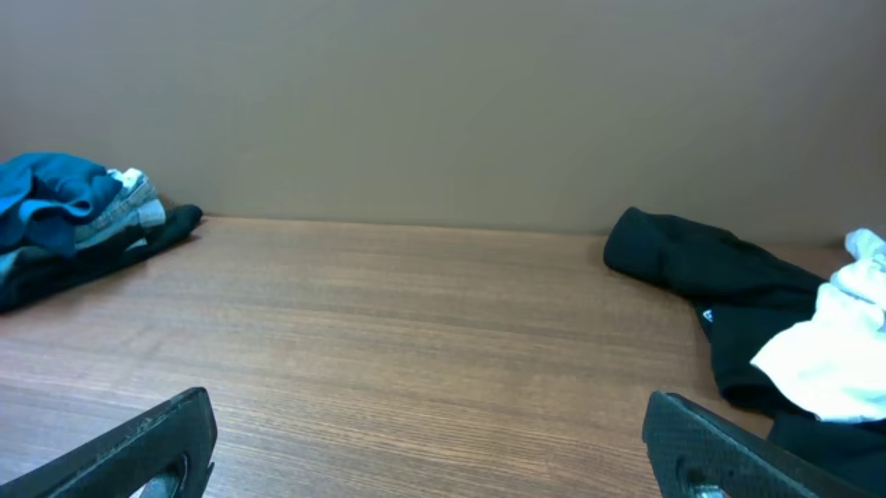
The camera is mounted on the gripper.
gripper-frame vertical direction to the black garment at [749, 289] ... down
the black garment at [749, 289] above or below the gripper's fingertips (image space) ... above
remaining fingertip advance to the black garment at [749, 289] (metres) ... 0.28
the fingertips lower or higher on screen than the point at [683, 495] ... higher
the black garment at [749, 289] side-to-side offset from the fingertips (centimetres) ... 28 right
